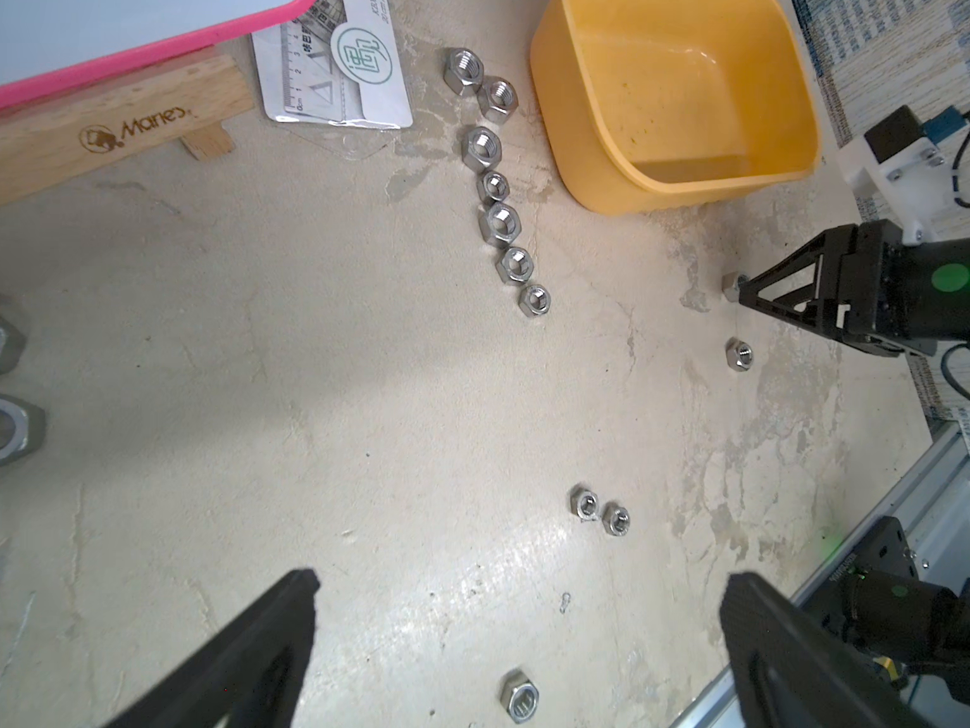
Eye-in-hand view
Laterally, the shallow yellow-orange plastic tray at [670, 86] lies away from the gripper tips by 12.1 cm right.
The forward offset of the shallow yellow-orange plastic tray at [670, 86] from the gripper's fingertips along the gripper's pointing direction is 36.3 cm.
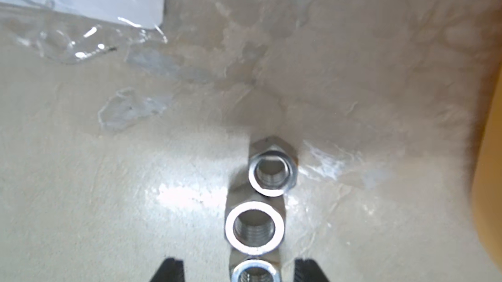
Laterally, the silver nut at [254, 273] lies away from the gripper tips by 0.6 cm right.
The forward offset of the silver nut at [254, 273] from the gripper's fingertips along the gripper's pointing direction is 3.1 cm.
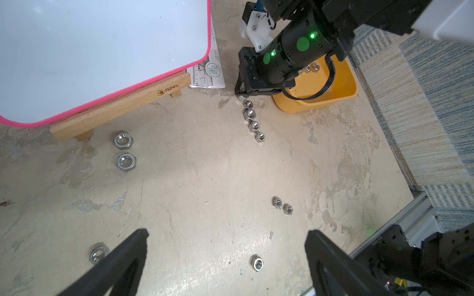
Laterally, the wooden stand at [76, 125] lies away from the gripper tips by 18.5 cm left.
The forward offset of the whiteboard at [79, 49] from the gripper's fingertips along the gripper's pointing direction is 13.7 cm.
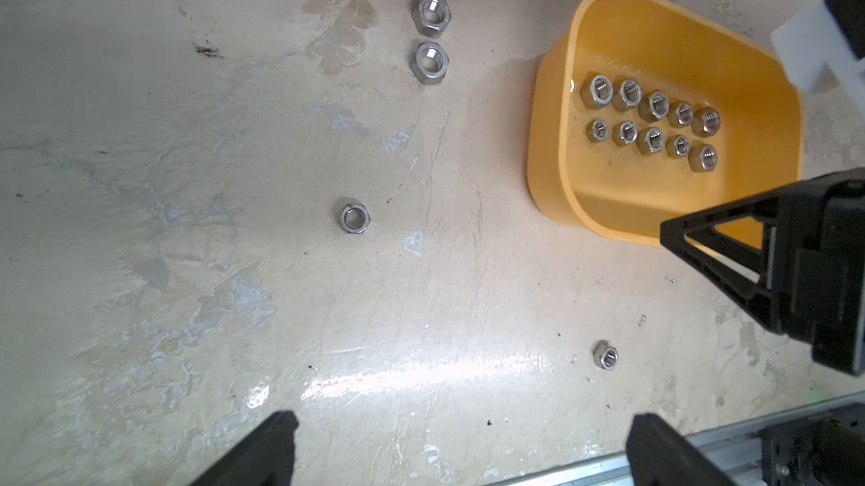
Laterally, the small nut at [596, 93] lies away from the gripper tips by 10.9 cm right.
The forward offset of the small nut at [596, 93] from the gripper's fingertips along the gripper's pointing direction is 25.4 cm.
